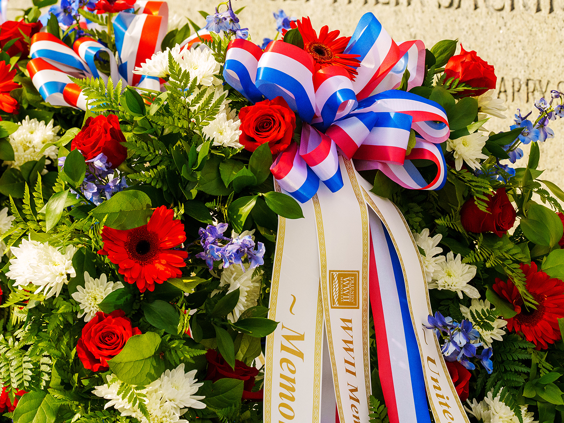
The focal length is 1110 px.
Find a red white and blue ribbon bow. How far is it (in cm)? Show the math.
Position in the image: (346, 109)
Edges: (225, 66), (442, 141)
Span in the image = √((442 - 225)² + (141 - 66)²) = 230 px
Physical span ≈ 25.8 cm
Distance from the camera = focal length · physical span / span in the image = 1110 · 25.8 / 230 = 124.5 cm
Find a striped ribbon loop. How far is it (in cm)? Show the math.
Position in the image: (288, 77)
Edges: (269, 45), (313, 118)
Span in the image = √((313 - 269)² + (118 - 45)²) = 85 px
Physical span ≈ 9.5 cm
Distance from the camera = focal length · physical span / span in the image = 1110 · 9.5 / 85 = 124.1 cm
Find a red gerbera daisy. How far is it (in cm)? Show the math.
Position in the image: (545, 310)
Edges: (521, 264), (550, 343)
Span in the image = √((550 - 521)² + (343 - 264)²) = 84 px
Physical span ≈ 9.7 cm
Distance from the camera = focal length · physical span / span in the image = 1110 · 9.7 / 84 = 128.2 cm
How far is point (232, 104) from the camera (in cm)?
129.5
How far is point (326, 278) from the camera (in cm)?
120.9
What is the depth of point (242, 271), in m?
1.214
